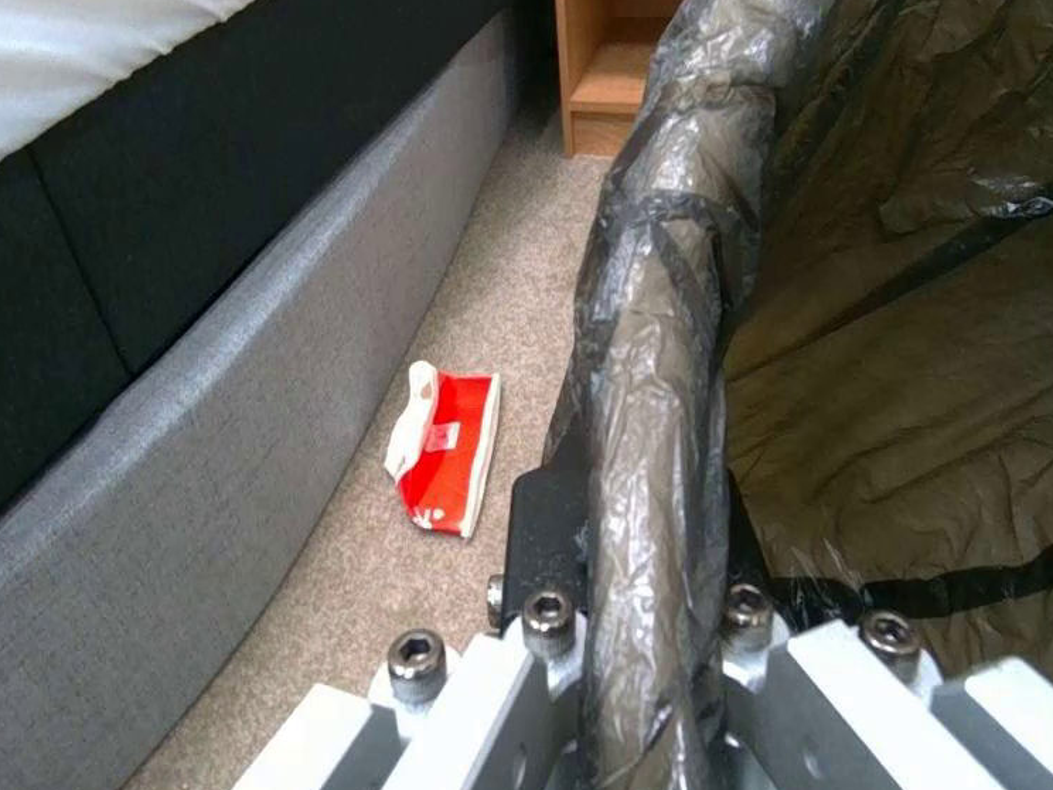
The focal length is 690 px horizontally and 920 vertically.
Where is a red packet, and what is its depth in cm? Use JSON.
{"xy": [439, 456], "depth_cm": 65.5}
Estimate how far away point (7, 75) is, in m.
0.35
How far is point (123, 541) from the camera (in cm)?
44.0
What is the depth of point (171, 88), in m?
0.45
